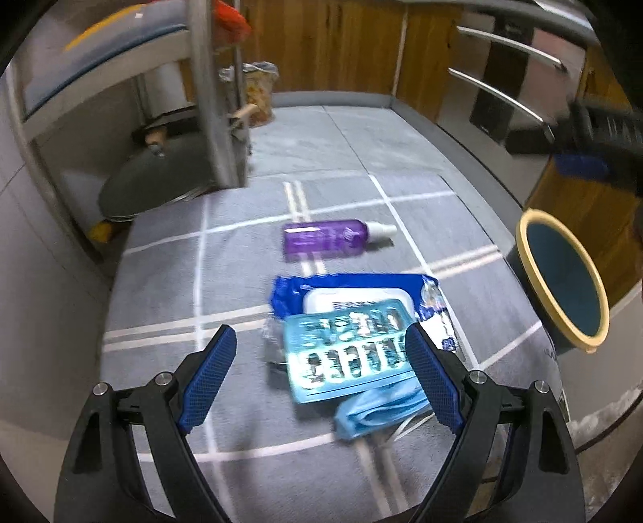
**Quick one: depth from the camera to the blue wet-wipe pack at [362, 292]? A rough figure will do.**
In this image, the depth of the blue wet-wipe pack at [362, 292] is roughly 8 in.

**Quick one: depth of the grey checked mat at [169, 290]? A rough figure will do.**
In this image, the depth of the grey checked mat at [169, 290] is roughly 9 in.

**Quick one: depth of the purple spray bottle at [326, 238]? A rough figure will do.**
In this image, the depth of the purple spray bottle at [326, 238] is roughly 10 in.

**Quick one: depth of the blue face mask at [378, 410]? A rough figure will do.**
In this image, the depth of the blue face mask at [378, 410] is roughly 5 in.

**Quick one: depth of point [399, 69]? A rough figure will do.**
In this image, the depth of point [399, 69] is roughly 41 in.

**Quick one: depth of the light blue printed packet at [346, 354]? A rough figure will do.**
In this image, the depth of the light blue printed packet at [346, 354] is roughly 6 in.

